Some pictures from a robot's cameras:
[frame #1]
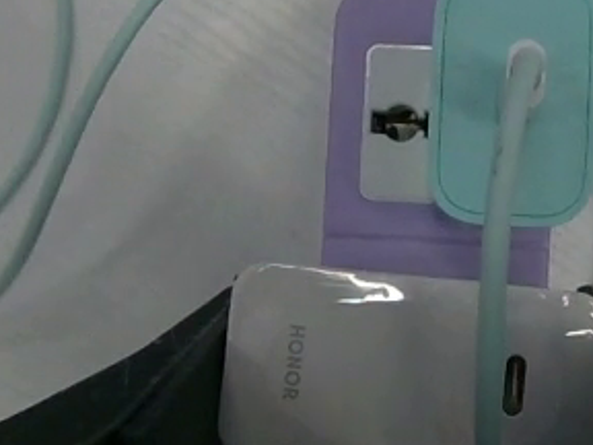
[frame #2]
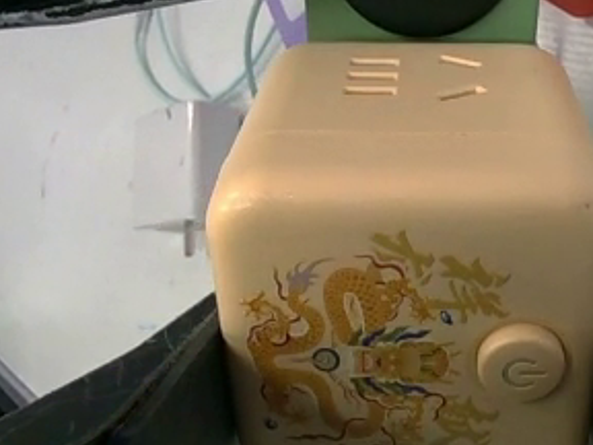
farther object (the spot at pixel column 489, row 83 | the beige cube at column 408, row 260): spot at pixel column 489, row 83
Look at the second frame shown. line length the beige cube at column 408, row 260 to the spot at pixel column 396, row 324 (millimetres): 10
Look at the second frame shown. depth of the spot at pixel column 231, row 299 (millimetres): 111
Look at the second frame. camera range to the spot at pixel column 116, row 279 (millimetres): 468
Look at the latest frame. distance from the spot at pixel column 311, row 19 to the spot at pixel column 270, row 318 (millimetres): 69
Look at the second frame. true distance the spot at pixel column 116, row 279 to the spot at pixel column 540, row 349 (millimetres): 387
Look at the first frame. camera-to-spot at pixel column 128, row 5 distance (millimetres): 206
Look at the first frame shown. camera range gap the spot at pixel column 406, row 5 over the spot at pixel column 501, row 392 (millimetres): 30
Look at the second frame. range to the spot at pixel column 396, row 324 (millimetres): 108
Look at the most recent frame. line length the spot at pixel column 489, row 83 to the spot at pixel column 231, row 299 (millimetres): 53
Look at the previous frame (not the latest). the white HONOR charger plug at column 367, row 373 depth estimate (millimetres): 119
